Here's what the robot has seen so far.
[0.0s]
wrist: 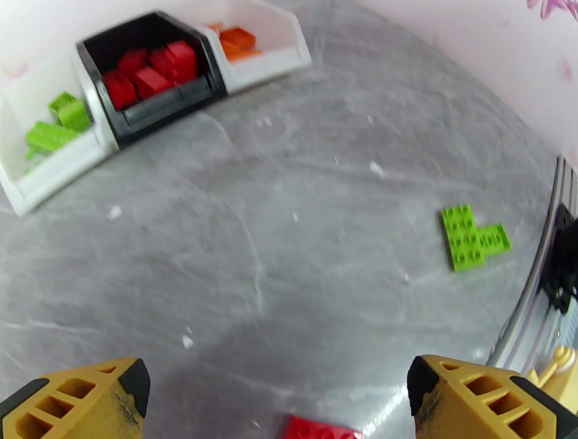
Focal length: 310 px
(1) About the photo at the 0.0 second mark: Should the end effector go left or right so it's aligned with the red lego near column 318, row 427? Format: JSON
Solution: {"result": "right"}
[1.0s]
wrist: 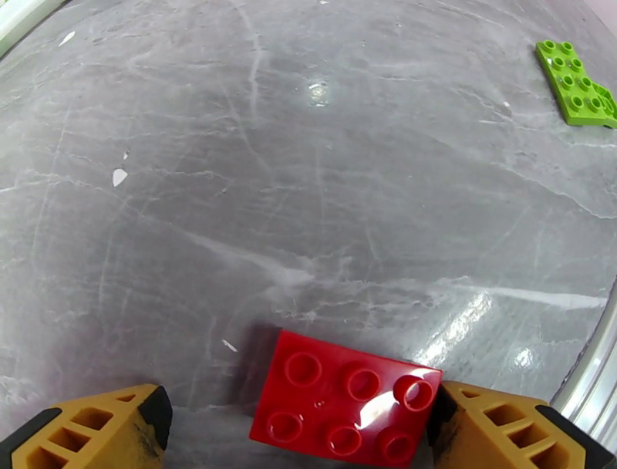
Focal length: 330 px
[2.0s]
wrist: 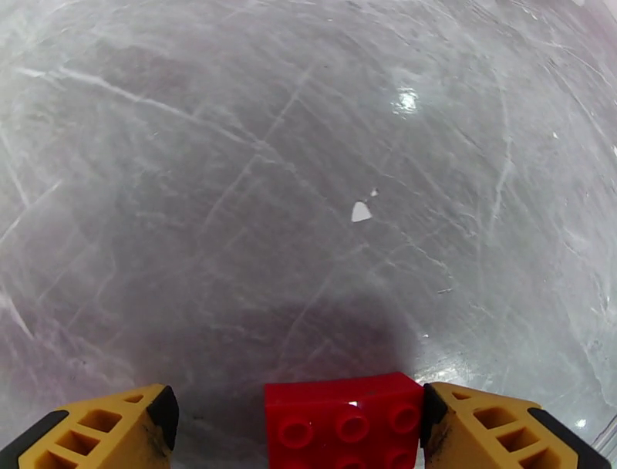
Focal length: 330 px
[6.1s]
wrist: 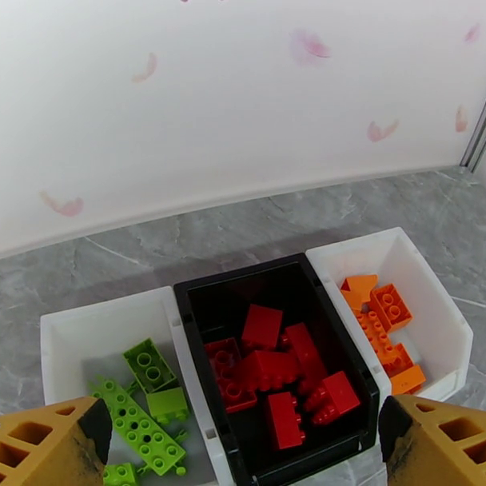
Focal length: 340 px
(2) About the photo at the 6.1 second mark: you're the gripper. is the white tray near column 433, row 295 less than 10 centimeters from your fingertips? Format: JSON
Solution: {"result": false}
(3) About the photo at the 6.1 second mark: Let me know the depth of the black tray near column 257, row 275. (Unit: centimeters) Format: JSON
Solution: {"result_cm": 28.7}
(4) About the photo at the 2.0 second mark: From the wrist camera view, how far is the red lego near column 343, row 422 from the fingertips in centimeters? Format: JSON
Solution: {"result_cm": 1.6}
